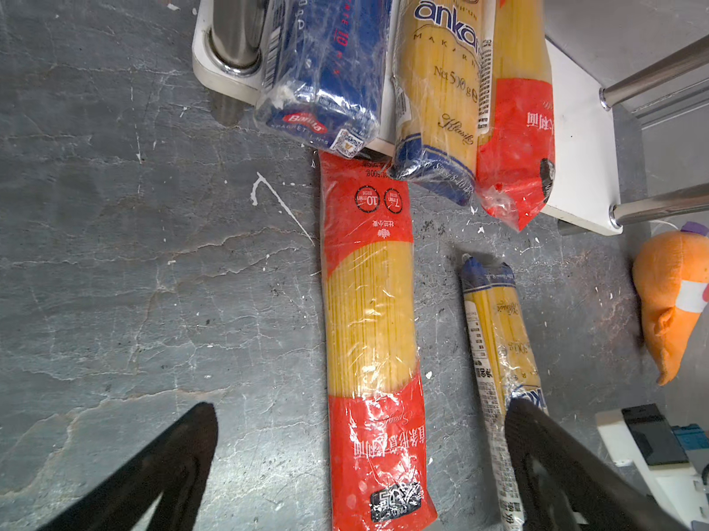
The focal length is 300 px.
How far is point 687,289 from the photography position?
44.3cm

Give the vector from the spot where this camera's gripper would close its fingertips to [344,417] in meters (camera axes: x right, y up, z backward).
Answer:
(-0.009, -0.060, -0.133)

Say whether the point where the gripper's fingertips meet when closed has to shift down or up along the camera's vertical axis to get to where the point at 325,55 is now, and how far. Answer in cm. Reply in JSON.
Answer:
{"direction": "up", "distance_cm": 14.6}

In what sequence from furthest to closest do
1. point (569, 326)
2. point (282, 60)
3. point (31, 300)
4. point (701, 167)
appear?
1. point (701, 167)
2. point (569, 326)
3. point (31, 300)
4. point (282, 60)

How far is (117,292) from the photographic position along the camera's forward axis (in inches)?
7.47

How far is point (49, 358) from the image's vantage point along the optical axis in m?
0.174

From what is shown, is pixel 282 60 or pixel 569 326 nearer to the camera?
pixel 282 60

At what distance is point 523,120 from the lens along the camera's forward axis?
0.216 m

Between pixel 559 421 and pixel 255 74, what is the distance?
19.00 inches

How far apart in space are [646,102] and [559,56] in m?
0.482

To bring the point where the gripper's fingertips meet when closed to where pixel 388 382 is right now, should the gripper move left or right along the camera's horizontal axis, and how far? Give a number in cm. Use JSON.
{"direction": "right", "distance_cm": 2.5}

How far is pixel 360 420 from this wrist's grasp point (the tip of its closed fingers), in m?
0.145

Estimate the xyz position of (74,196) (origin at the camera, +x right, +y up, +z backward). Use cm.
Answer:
(-16.9, 3.9, -18.4)

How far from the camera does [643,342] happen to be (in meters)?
0.518

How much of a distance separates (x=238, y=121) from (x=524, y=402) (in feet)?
0.807

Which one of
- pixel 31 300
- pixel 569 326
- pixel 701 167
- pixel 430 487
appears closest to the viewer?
pixel 31 300

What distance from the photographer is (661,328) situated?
469mm

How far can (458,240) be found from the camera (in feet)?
1.079

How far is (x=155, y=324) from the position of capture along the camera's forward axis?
7.76 inches

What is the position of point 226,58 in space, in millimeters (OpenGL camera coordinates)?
(-71, 108, -163)

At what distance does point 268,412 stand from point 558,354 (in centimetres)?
37.6

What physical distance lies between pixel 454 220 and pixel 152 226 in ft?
0.914

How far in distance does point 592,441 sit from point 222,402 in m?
0.489

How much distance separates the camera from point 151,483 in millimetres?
74

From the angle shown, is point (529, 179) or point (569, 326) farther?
point (569, 326)

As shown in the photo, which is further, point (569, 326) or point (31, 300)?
point (569, 326)

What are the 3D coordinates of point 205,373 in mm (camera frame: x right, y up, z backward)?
(-100, -68, -207)
